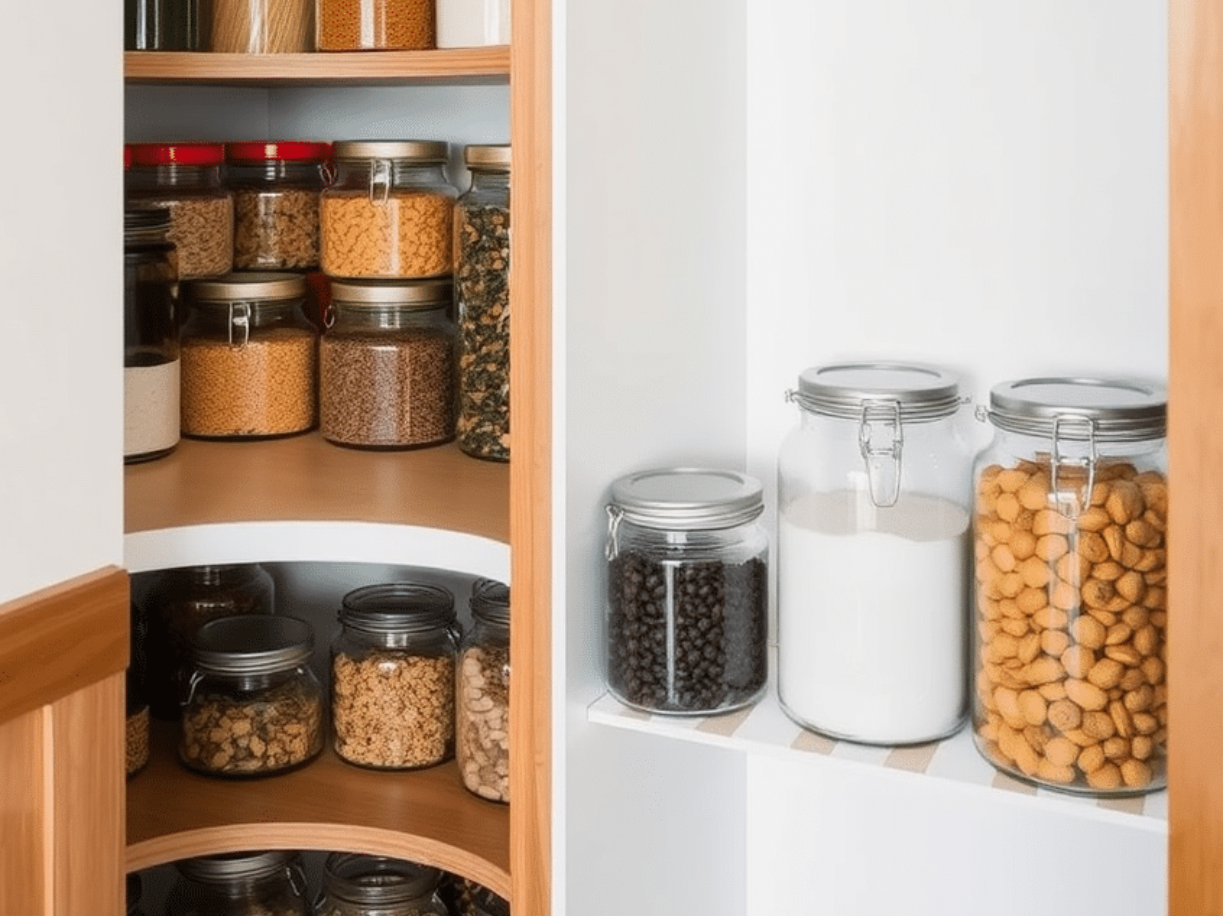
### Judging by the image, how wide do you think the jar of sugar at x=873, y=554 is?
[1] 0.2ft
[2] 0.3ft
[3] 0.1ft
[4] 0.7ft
[2]

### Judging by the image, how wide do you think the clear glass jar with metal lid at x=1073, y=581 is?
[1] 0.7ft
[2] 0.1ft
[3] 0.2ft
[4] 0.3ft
[4]

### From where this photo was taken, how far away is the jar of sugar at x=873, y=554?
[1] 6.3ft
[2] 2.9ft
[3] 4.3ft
[3]

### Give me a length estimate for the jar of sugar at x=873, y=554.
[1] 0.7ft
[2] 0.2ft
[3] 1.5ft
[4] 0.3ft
[1]

